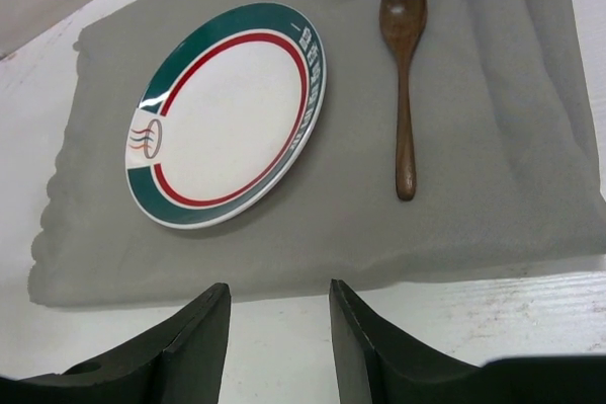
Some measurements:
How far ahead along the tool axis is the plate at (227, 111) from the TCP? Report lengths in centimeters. 21.6 cm
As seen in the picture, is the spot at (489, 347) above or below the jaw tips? below
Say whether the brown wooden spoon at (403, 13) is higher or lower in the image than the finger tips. higher
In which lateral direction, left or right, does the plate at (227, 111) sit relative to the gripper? left
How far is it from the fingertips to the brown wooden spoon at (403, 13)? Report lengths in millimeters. 217 mm
